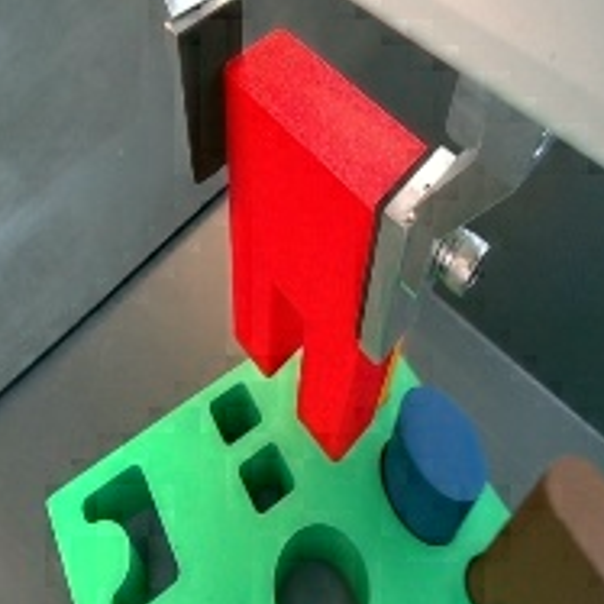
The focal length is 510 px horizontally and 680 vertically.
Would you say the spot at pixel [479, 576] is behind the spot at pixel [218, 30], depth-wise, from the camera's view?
Yes.
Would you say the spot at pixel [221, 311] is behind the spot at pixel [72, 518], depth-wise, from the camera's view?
Yes.
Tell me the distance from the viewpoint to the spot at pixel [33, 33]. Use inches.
15.6
